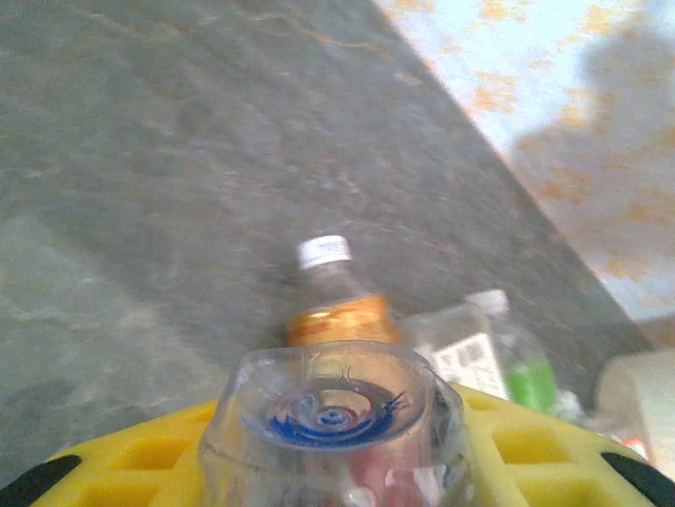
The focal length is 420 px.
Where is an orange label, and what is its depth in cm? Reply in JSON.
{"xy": [362, 319], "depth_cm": 22.9}
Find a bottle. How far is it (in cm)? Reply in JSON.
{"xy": [525, 367], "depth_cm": 31.4}
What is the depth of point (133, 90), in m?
0.260
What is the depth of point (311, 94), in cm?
35.0
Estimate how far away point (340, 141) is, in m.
0.352
